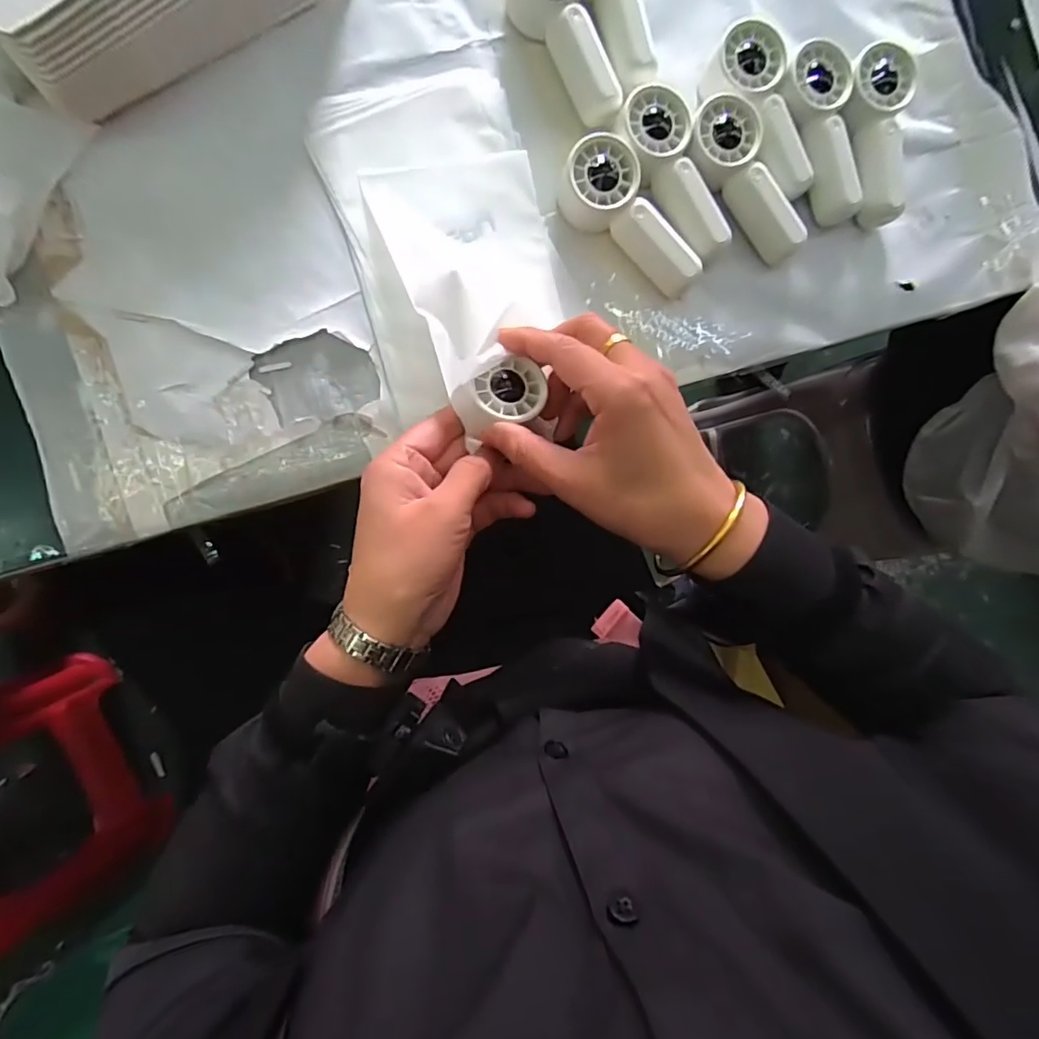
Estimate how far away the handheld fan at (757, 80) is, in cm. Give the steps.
Opposite edges: (749, 17), (789, 199)
True size ~ 12.6 cm
Size in pixels = sqrt((789 - 749)**2 + (199 - 17)**2) = 186 px
Focal length ~ 550 px
Depth = focal length * true size / size in pixels = 550 * 12.6 / 186 = 37.3 cm
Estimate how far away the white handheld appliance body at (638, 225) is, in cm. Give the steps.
Opposite edges: (568, 154), (693, 279)
True size ~ 11.5 cm
Size in pixels = sqrt((693 - 568)**2 + (279 - 154)**2) = 177 px
Depth = focal length * true size / size in pixels = 550 * 11.5 / 177 = 35.7 cm
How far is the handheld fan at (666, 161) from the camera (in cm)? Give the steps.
Opposite edges: (636, 86), (720, 247)
True size ~ 12.0 cm
Size in pixels = sqrt((720 - 636)**2 + (247 - 86)**2) = 182 px
Depth = focal length * true size / size in pixels = 550 * 12.0 / 182 = 36.3 cm
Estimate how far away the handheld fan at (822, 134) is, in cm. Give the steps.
Opposite edges: (814, 40), (829, 227)
True size ~ 12.9 cm
Size in pixels = sqrt((829 - 814)**2 + (227 - 40)**2) = 188 px
Depth = focal length * true size / size in pixels = 550 * 12.9 / 188 = 37.7 cm
